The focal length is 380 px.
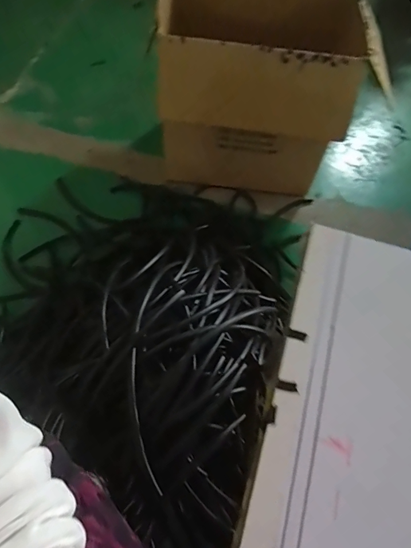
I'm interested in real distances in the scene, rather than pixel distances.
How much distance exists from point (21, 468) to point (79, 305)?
74.1 cm

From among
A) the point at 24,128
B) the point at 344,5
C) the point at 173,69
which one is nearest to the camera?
the point at 173,69

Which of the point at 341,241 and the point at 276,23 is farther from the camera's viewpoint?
the point at 276,23

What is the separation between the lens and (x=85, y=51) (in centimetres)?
170.1

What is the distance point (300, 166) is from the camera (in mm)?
1262

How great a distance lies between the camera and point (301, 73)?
37.89 inches

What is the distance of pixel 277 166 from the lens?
4.146 ft

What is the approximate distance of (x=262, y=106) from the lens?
1.047 m

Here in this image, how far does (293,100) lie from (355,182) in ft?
1.753

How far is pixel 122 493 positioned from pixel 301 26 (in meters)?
1.357

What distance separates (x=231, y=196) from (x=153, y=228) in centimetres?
30.3

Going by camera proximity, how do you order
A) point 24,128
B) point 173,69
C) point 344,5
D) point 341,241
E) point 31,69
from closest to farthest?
point 341,241, point 173,69, point 344,5, point 24,128, point 31,69

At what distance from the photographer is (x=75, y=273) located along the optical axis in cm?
110.5

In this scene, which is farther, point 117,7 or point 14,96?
point 117,7

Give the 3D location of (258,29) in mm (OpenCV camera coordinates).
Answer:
(160, -746, 1193)

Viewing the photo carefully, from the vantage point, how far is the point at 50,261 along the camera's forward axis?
1.159 m

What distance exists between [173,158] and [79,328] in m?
0.663

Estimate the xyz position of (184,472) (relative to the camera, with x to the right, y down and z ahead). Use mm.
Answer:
(-36, 333, 625)

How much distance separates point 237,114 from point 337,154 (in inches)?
21.97

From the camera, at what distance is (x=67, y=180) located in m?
1.299

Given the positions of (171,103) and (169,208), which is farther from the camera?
(169,208)

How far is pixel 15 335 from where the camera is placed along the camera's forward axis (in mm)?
1022

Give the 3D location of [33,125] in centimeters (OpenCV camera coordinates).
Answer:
(-65.4, -56.3, 145.1)
